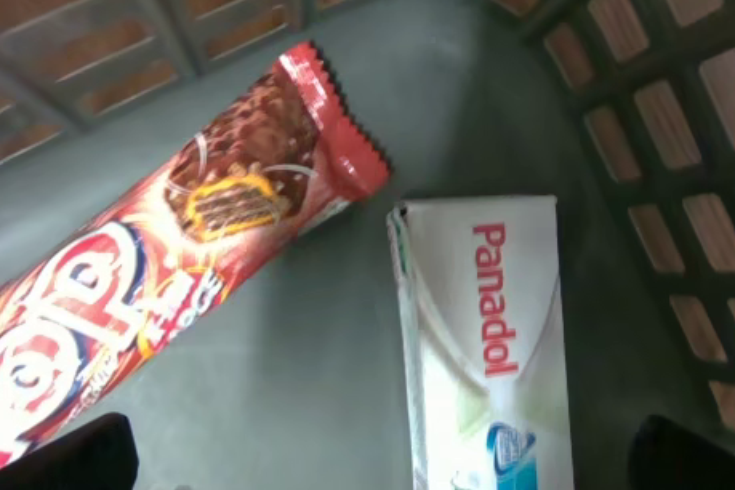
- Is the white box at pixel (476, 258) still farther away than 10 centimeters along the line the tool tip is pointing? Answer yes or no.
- No.
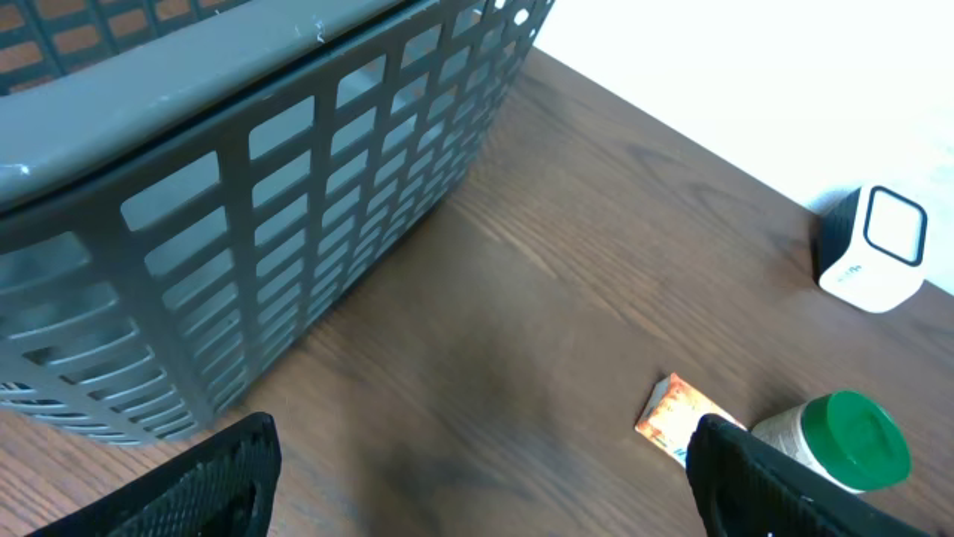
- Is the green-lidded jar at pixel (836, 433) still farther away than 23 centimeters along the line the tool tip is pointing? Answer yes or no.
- No.
